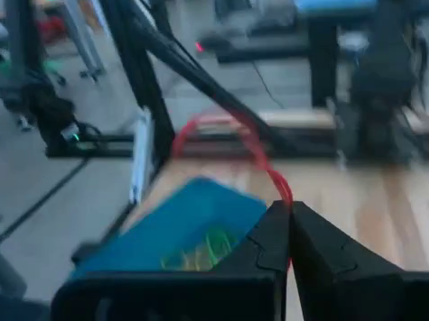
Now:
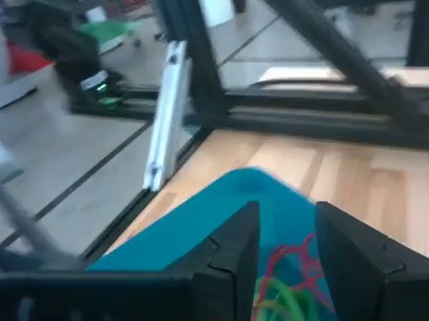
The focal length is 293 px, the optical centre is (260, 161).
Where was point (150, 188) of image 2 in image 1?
[135, 200]
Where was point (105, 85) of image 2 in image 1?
[78, 133]
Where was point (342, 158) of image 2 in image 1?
[250, 169]
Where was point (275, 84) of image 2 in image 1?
[207, 126]
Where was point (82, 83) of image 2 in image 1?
[64, 134]
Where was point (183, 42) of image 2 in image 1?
[148, 108]
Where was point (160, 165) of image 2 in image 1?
[140, 185]
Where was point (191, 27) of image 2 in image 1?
[153, 100]
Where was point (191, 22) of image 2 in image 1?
[153, 98]
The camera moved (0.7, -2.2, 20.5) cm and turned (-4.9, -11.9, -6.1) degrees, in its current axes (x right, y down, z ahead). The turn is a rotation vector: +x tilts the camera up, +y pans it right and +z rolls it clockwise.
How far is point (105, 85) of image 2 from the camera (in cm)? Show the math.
Same point in image 1: (78, 133)
Lens distortion: small
Without the rotation = (78, 133) rotated by (4.9, 11.9, 6.1) degrees = (157, 97)
Disparity in x = 157 - 105 = 52 px
Pixels from centre = 157 - 260 = -103 px
Depth = (focal length * move right - pixels from centre * move ahead) / disparity = (293 * 0.7 - (-103) * 20.5) / 52 = (205.1 - (-2111.5)) / 52 = 2316.6 / 52 = 44.5 cm
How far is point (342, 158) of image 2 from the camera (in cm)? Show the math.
Same point in image 1: (250, 169)
Lens distortion: small
Without the rotation = (250, 169) rotated by (4.9, 11.9, 6.1) degrees = (312, 146)
Disparity in x = 312 - 342 = -30 px
Pixels from centre = 312 - 260 = 52 px
Depth = (focal length * move right - pixels from centre * move ahead) / disparity = (293 * 0.7 - 52 * 20.5) / (-30) = (205.1 - 1066) / (-30) = -860.9 / (-30) = 28.7 cm
